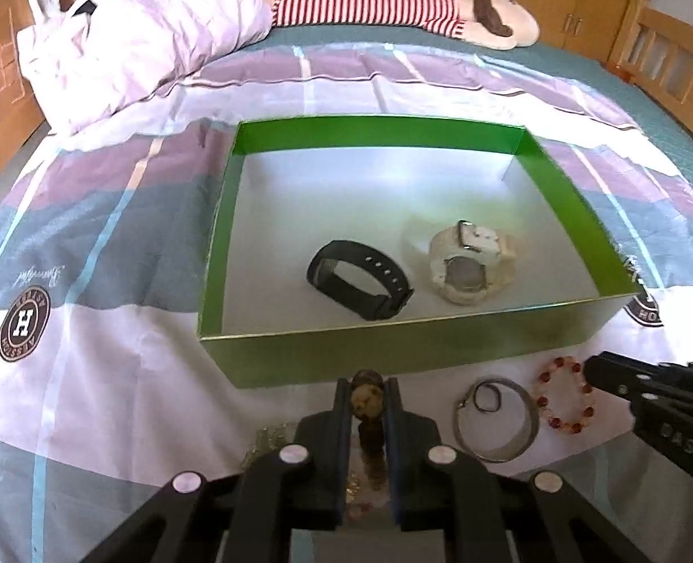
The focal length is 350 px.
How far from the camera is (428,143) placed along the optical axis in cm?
30.5

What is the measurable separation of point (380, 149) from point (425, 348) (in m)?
0.200

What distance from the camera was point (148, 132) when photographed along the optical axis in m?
0.396

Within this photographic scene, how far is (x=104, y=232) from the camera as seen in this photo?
11.32 inches

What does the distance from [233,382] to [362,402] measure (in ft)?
0.400

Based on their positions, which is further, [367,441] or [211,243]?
[211,243]

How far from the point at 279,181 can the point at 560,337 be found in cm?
27.8

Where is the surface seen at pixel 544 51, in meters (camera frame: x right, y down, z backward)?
(0.681, -0.833, -0.880)

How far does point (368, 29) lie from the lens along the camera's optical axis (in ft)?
2.496

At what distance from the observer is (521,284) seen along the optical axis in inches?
10.45

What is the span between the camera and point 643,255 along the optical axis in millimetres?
302

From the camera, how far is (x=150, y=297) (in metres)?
0.245

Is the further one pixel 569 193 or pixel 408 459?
pixel 569 193

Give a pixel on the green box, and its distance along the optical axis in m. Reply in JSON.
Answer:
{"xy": [422, 345], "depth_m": 0.184}

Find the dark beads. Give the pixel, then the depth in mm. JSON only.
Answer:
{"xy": [368, 396], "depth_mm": 108}

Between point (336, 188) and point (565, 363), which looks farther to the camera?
point (336, 188)

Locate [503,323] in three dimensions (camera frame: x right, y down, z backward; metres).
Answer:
(0.086, 0.023, -0.176)

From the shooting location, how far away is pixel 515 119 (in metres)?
0.446

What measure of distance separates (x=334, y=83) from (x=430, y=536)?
1.881ft
